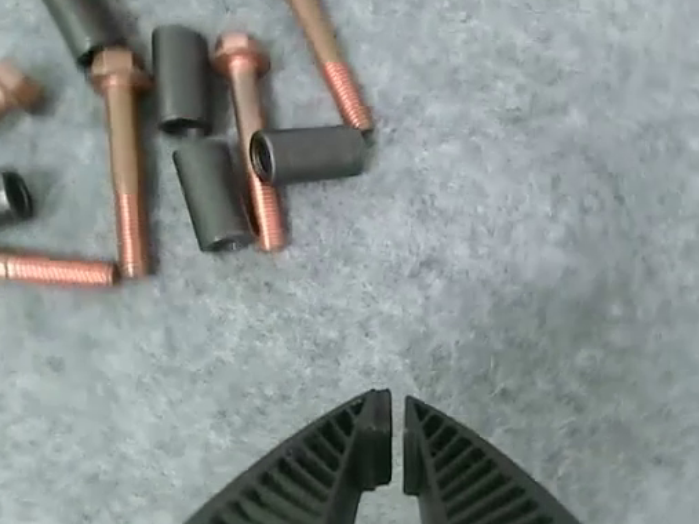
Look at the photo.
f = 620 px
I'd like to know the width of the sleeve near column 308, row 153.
My estimate is 1.7 cm.
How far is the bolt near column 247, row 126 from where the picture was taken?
Looks like 21.3 cm.
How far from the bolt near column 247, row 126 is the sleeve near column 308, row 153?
2.7 cm
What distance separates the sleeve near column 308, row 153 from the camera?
Maybe 20.3 cm.
